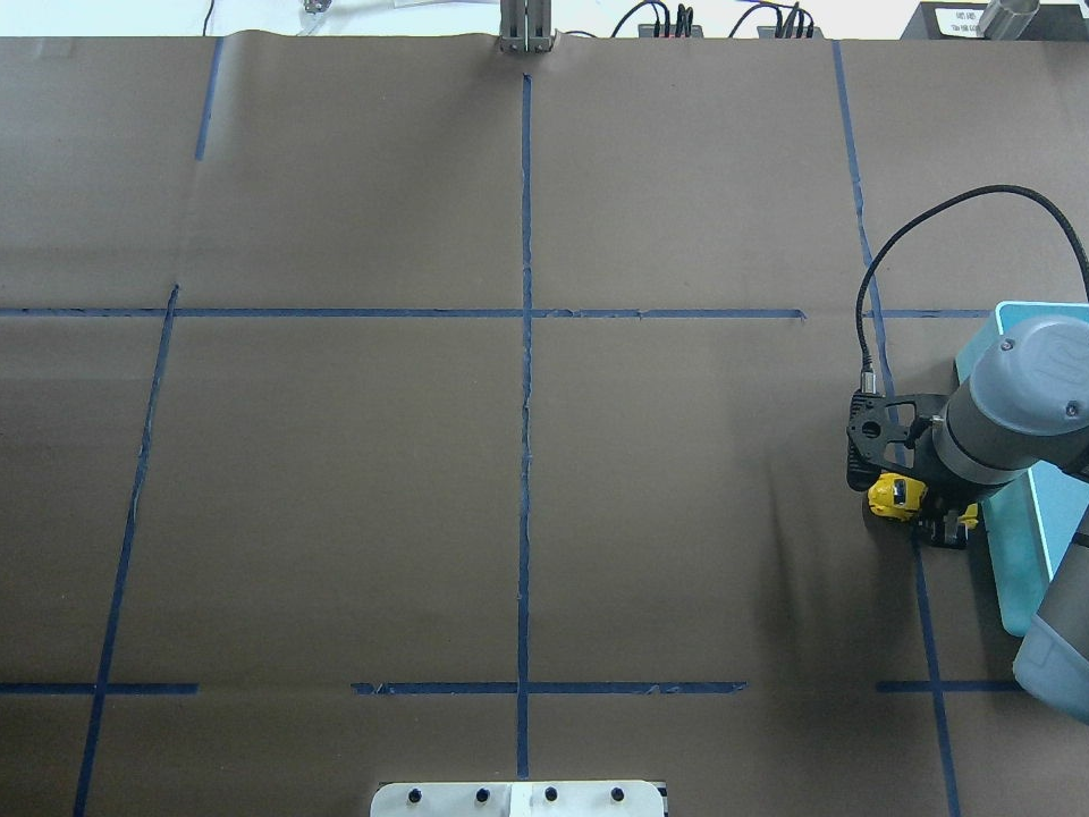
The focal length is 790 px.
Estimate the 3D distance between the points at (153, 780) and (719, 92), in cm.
99.0
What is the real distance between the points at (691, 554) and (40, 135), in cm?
92.5
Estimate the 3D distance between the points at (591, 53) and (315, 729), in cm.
85.7
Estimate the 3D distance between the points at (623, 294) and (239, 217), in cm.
46.1
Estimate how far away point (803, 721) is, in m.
0.747
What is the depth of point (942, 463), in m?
0.631
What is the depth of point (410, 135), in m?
0.983
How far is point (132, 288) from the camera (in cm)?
90.1
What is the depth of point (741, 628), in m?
0.781
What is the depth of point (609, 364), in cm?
88.0
